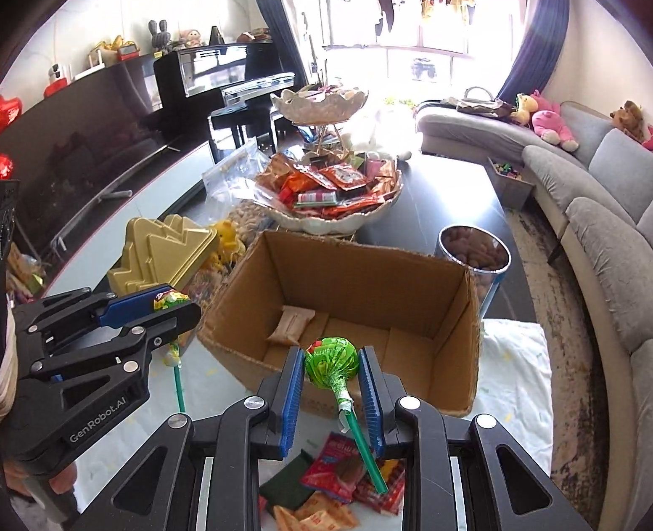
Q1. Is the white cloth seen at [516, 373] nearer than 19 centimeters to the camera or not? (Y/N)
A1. N

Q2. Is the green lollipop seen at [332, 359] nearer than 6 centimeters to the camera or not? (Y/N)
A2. N

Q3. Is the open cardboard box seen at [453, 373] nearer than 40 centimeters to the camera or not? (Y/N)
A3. Y

